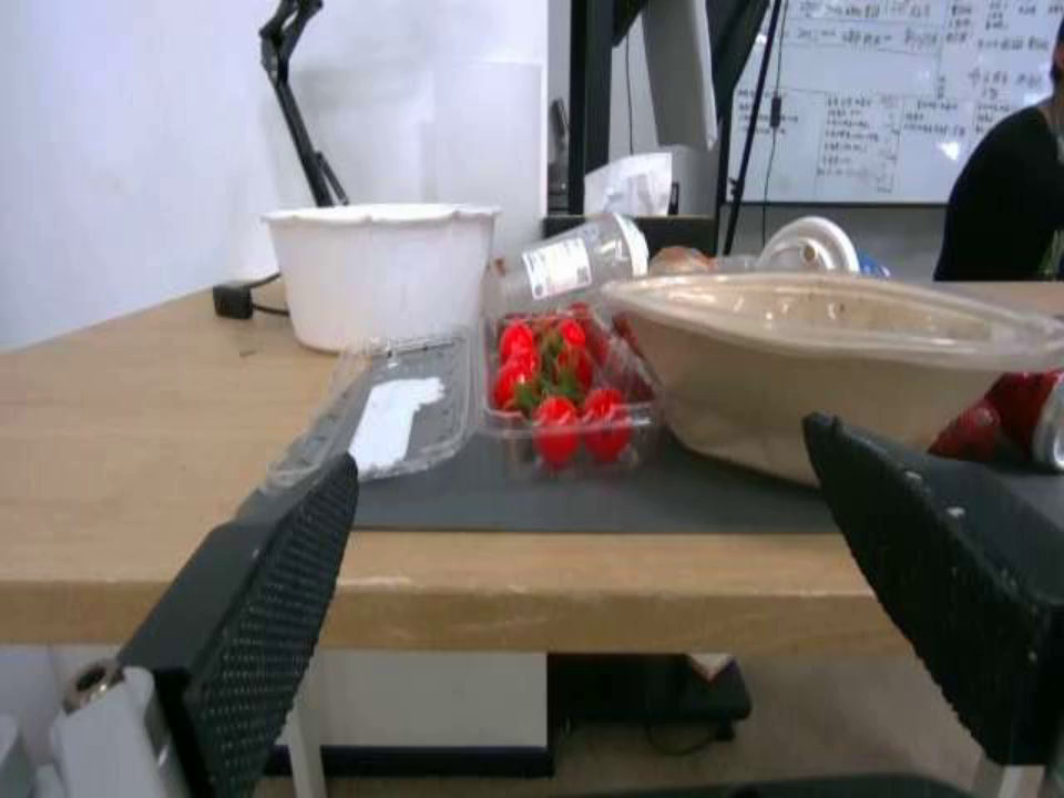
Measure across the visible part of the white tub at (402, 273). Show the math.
Real size: about 17.0 cm
Edges: (285, 281), (483, 268)
Size in pixels = sqrt((483 - 285)^2 + (281 - 268)^2) = 198 px
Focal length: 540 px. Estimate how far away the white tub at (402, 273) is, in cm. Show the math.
Distance from the camera = focal length * real size / size in pixels = 540 * 17.0 / 198 = 46.4 cm
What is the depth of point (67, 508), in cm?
24.5
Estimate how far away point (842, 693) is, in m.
1.22
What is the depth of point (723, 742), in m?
1.11
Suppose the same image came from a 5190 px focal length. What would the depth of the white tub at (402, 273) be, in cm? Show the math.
Distance from the camera = focal length * real size / size in pixels = 5190 * 17.0 / 198 = 445.6 cm
